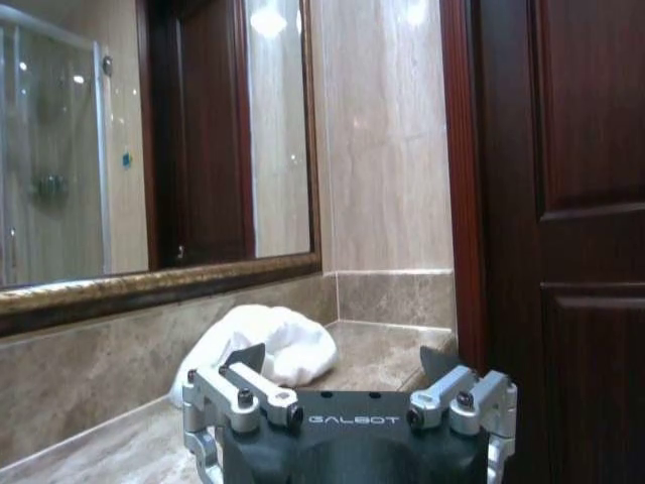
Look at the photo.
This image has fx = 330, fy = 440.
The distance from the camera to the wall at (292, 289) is 35.8 inches.
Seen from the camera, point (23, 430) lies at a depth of 17.5 inches.
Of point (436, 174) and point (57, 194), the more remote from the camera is point (57, 194).
